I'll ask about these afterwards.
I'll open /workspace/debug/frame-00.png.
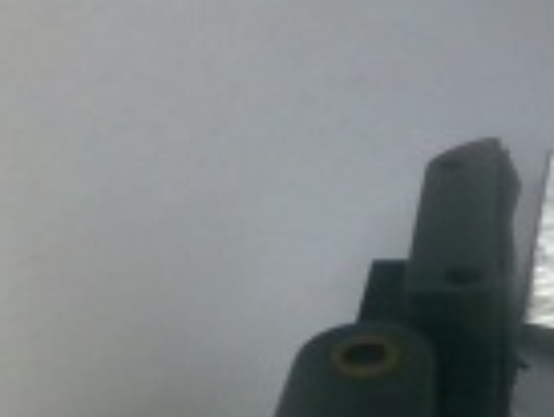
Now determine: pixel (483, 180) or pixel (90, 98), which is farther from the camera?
pixel (90, 98)

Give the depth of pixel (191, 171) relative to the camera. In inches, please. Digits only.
5.1

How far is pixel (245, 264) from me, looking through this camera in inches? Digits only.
4.7

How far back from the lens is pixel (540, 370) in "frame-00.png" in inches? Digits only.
3.7

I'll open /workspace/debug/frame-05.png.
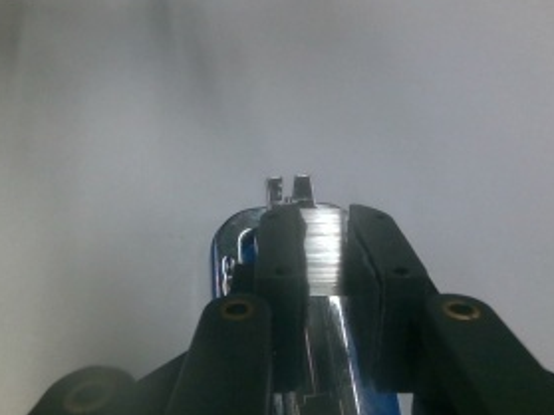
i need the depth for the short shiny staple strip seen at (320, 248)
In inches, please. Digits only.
3.8

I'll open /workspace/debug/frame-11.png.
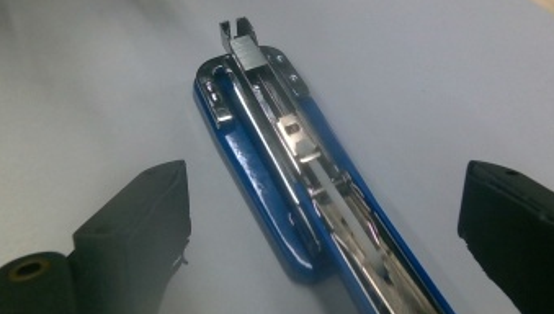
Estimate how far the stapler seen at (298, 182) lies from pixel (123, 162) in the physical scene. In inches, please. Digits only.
3.7

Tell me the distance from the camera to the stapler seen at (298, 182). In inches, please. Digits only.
5.7

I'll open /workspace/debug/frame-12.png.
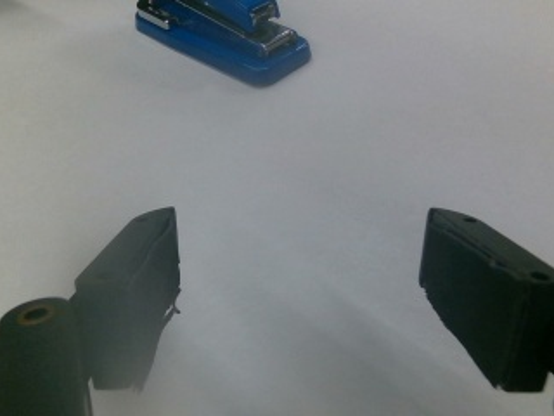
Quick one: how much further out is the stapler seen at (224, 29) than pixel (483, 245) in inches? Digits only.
6.0

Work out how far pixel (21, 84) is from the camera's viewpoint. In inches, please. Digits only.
9.1

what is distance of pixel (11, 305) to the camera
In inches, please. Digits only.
5.4

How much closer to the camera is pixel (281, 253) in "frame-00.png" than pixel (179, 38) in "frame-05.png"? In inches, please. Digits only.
4.6

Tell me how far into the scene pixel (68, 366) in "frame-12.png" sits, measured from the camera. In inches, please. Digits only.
2.0

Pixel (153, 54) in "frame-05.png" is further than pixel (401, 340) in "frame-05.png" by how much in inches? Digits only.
6.1

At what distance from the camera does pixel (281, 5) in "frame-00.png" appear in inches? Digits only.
5.5

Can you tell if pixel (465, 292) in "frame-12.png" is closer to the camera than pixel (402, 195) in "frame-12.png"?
yes

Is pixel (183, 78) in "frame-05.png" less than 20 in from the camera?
yes

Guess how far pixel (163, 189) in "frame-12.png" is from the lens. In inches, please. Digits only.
6.7

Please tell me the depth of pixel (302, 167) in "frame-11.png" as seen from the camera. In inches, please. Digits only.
5.7

